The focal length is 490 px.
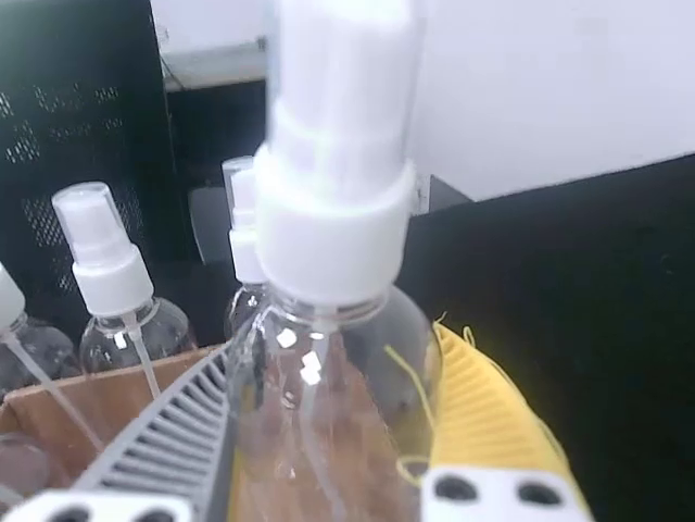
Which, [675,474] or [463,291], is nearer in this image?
[675,474]

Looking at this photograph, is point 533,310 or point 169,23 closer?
point 533,310

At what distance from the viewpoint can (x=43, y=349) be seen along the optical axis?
0.186 m

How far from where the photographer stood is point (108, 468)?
0.081 metres

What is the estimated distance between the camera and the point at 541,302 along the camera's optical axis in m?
0.364

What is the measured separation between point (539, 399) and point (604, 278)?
0.152 metres

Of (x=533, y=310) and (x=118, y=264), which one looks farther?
(x=533, y=310)

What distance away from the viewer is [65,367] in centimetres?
19.1

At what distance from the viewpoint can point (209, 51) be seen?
1.575 metres

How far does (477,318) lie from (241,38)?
4.821 ft

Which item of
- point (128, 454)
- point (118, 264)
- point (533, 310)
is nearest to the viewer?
point (128, 454)

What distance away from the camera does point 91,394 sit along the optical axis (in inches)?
7.64

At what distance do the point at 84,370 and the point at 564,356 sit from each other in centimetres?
27.1

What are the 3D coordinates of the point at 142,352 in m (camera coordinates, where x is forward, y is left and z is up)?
(0.186, 0.072, -0.037)

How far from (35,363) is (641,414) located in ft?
0.962

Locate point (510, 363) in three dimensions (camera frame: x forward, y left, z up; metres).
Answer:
(0.311, -0.110, -0.068)

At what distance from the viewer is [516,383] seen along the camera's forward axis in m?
0.296

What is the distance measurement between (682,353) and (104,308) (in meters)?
0.327

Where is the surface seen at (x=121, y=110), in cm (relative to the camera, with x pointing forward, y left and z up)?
(33.7, 14.6, 9.8)

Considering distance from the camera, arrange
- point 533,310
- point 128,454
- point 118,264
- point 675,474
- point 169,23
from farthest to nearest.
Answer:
point 169,23 → point 533,310 → point 675,474 → point 118,264 → point 128,454

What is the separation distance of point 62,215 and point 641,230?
46.7cm

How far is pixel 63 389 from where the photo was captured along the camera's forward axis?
7.59 inches

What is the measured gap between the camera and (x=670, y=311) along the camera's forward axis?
1.127 feet
